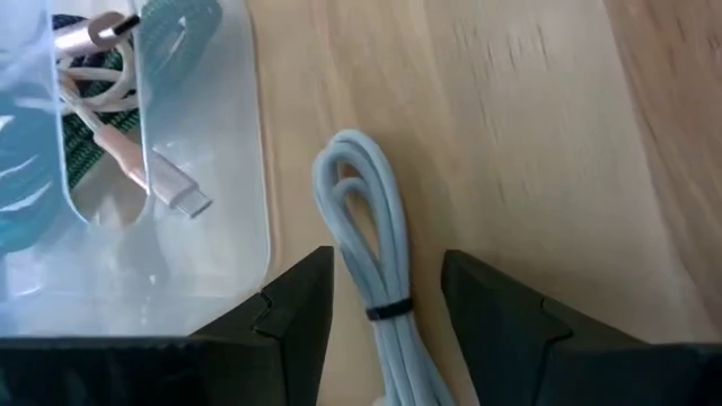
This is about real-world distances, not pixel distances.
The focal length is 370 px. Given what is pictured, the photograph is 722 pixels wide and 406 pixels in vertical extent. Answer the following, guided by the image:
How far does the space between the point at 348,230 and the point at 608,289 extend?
0.069 meters

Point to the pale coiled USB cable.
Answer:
(367,241)

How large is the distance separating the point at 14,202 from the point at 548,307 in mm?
205

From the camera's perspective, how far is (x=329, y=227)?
0.358 feet

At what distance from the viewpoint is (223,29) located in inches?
5.18

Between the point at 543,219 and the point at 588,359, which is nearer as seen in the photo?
the point at 588,359

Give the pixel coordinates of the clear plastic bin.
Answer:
(170, 241)

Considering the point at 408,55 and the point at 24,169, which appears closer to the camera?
the point at 408,55

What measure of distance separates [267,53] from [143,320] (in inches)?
4.79

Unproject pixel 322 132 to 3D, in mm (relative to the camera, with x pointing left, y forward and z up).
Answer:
(14, 120, 24)

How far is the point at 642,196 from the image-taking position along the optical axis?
0.285ft

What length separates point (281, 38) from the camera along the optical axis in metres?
0.125

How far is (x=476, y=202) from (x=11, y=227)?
197 mm

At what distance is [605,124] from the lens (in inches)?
3.52

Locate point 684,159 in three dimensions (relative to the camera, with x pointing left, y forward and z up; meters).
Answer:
(-0.074, 0.084, 0.011)

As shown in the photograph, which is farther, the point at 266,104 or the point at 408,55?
the point at 266,104

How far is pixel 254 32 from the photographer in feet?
0.424

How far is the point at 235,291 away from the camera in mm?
135

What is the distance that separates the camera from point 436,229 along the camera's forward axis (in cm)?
10.6
